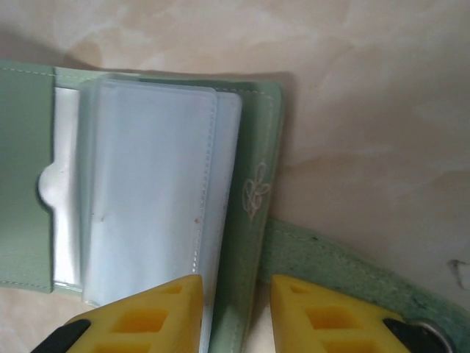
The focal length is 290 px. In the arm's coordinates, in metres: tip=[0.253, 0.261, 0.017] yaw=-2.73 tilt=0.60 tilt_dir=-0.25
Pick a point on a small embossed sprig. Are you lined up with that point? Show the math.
Small embossed sprig: pixel (255, 195)
Going straight down, the gripper lands at: (239, 286)
Error right in the picture ≈ 0.006 m
Error up in the picture ≈ 0.030 m
Picture right, in the arm's axes = (cos(yaw), sin(yaw)) = (cos(-2.73), sin(-2.73)) = (-0.916, -0.400)
Picture up, in the arm's axes = (-sin(yaw), cos(yaw)) = (0.400, -0.916)
Move = error right × picture right + error up × picture up = 0.006 × (-0.916, -0.400) + 0.030 × (0.400, -0.916) = (0.007, -0.030) m
Goal = tip + move = (0.253, 0.261) + (0.007, -0.030) = (0.260, 0.231) m
Distance to move = √(0.007² + (-0.030)²) = 0.031 m
Lined up (within 0.02 m)? 0.031 ≥ 0.02, so no
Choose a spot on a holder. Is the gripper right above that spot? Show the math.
Holder: pixel (146, 184)
Going straight down, the gripper lands at: (239, 286)
Error right in the picture ≈ -0.034 m
Error up in the picture ≈ 0.033 m
Picture right, in the arm's axes = (cos(yaw), sin(yaw)) = (cos(-2.73), sin(-2.73)) = (-0.916, -0.400)
Picture up, in the arm's axes = (-sin(yaw), cos(yaw)) = (0.400, -0.916)
Move = error right × picture right + error up × picture up = -0.034 × (-0.916, -0.400) + 0.033 × (0.400, -0.916) = (0.044, -0.017) m
Goal = tip + move = (0.253, 0.261) + (0.044, -0.017) = (0.297, 0.244) m
Distance to move = √(0.044² + (-0.017)²) = 0.047 m
Lined up (within 0.02 m)? 0.047 ≥ 0.02, so no
